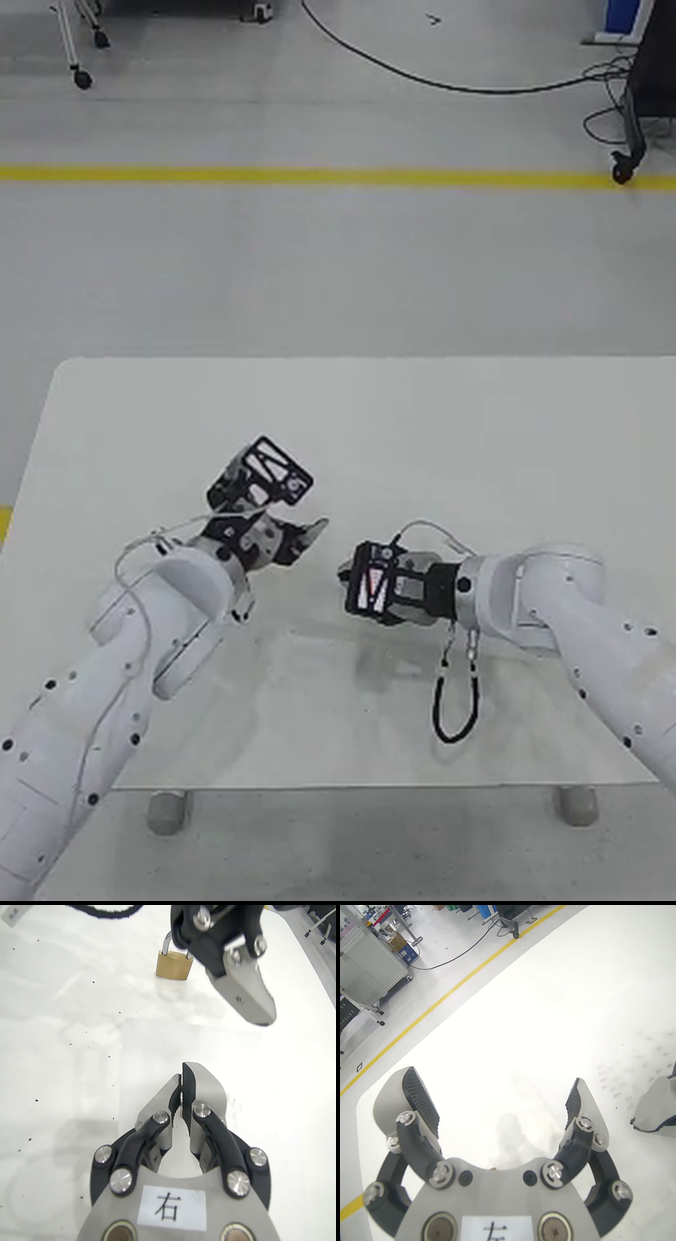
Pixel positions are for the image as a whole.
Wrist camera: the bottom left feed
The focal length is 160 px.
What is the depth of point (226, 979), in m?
0.09
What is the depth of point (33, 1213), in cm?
11.3
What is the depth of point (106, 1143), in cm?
14.3
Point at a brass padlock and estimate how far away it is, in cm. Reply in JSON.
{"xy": [173, 966], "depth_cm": 20.5}
